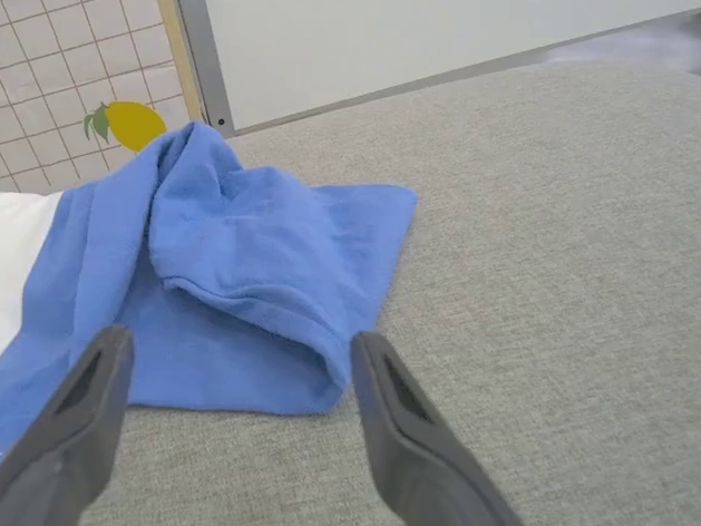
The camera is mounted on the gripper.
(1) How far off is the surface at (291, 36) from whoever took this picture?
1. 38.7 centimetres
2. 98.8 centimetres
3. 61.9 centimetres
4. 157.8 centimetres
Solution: 2. 98.8 centimetres
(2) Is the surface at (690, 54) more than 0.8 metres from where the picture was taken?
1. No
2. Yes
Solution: 2. Yes
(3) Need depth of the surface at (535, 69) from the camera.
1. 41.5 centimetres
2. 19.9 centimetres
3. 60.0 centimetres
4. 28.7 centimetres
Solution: 1. 41.5 centimetres
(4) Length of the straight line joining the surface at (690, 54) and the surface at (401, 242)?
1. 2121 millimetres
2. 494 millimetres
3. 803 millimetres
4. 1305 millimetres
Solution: 4. 1305 millimetres
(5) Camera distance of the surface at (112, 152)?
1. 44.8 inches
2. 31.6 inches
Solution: 2. 31.6 inches
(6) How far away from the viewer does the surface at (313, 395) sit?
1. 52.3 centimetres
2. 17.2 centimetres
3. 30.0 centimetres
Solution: 2. 17.2 centimetres
